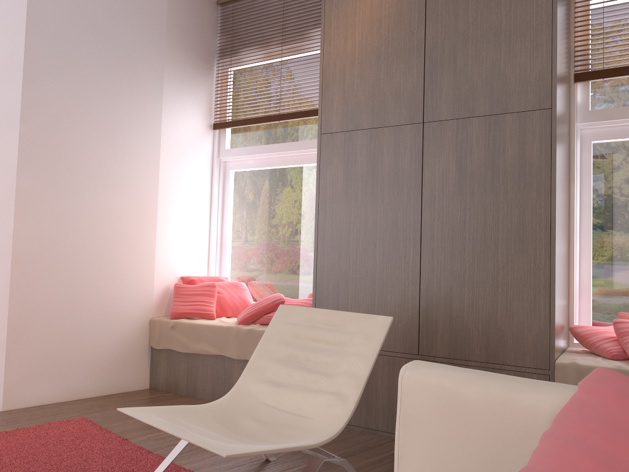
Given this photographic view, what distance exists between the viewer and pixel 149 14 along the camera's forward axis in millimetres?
4153

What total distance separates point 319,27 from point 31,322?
9.70 ft

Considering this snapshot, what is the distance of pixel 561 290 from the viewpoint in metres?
2.93

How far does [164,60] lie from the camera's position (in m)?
4.24

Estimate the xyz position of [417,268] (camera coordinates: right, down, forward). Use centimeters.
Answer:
(58, 18, 309)

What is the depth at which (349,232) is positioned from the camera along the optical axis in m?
3.32

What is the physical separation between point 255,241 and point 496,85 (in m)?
2.37

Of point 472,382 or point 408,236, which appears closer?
point 472,382

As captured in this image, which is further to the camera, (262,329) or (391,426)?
(262,329)

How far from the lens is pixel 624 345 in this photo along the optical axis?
8.97 feet

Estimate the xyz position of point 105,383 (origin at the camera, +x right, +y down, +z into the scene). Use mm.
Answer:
(-1479, 1047, 3862)

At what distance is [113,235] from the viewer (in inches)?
154

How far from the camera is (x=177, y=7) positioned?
4.36 metres

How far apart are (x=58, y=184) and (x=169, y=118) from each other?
3.38 ft

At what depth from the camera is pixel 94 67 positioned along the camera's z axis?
151 inches

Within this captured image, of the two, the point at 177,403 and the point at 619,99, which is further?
the point at 177,403

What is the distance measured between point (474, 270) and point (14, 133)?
2948mm

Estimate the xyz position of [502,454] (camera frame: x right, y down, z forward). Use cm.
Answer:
(36, 41, 103)

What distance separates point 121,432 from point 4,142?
6.43 feet

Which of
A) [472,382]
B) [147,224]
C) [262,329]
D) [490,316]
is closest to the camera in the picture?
[472,382]

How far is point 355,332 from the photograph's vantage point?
92.5 inches

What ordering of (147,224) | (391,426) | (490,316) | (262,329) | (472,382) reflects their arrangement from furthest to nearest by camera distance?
1. (147,224)
2. (262,329)
3. (391,426)
4. (490,316)
5. (472,382)

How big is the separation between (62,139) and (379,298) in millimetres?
2359
